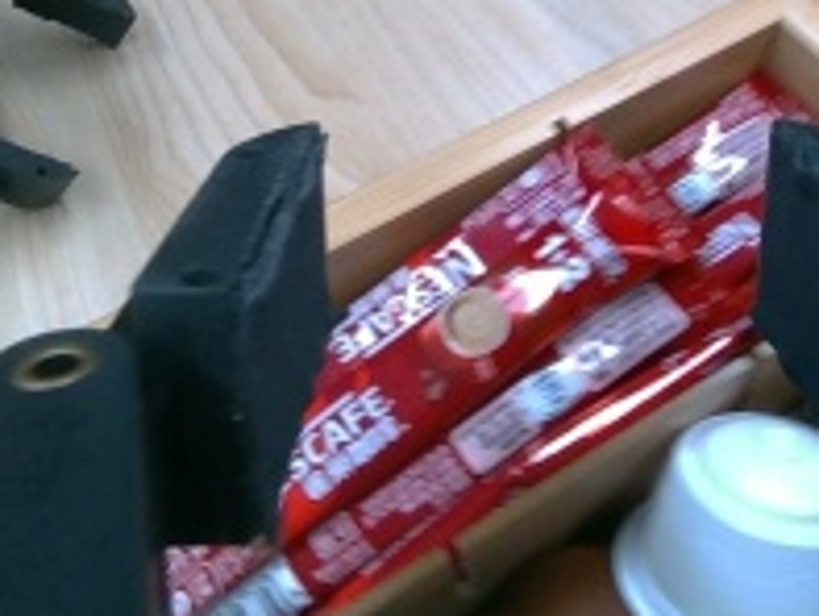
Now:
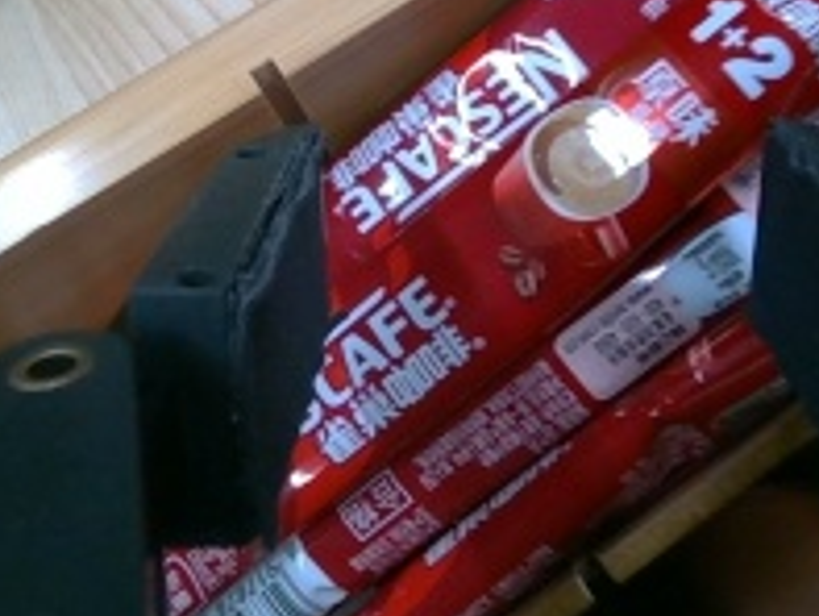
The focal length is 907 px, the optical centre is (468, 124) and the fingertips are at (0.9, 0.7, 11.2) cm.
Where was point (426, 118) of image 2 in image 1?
[388, 295]
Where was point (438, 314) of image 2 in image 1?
[383, 409]
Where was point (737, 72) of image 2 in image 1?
[559, 276]
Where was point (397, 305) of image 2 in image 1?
[358, 403]
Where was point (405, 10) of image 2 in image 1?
[381, 229]
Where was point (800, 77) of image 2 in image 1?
[594, 280]
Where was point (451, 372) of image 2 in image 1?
[389, 445]
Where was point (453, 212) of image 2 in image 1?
[398, 350]
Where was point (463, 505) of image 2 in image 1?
[390, 539]
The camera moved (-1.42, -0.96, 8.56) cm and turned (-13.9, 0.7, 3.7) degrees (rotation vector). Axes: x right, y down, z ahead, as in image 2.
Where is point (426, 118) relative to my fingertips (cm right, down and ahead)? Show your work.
In image 1: (388, 295)
Lens distortion: small
Corrected for the turn = (388, 295) rotated by (13.9, -0.7, -3.7) degrees = (382, 78)
Disparity in x = 382 - 426 = -44 px
Pixels from centre = 382 - 468 = -86 px
Depth = (focal length × move right - pixels from centre × move ahead) / disparity = (907 × (-1.42) - (-86) × 8.56) / (-44) = (-1287.94 - (-736.16)) / (-44) = -551.78 / (-44) = 12.5 cm
Right of the camera = (x - centre x) × depth / focal length = (426 - 468) × 12.5 / 907 = -0.6 cm
Down from the camera = (y - centre y) × depth / focal length = (118 - 124) × 12.5 / 907 = -0.1 cm
Offset = (right, down, depth) - fingertips = (-0.6, -0.1, 12.5) - (0.9, 0.7, 11.2) = (-1.5, -0.8, 1.3) cm
Between the fingers? no
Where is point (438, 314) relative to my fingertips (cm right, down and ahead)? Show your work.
In image 1: (383, 409)
Lens distortion: small
Corrected for the turn = (383, 409) rotated by (13.9, -0.7, -3.7) degrees = (387, 185)
Disparity in y = 185 - 314 = -129 px
Pixels from centre = 185 - 124 = 61 px
Depth = (focal length × move down - pixels from centre × move ahead) / disparity = (907 × (-0.96) - 61 × 8.56) / (-129) = (-870.72 - 522.16) / (-129) = -1392.88 / (-129) = 10.8 cm
Right of the camera = (x - centre x) × depth / focal length = (438 - 468) × 10.8 / 907 = -0.4 cm
Down from the camera = (y - centre y) × depth / focal length = (314 - 124) × 10.8 / 907 = 2.3 cm
Offset = (right, down, depth) - fingertips = (-0.4, 2.3, 10.8) - (0.9, 0.7, 11.2) = (-1.3, 1.6, -0.4) cm
Between the fingers? maybe
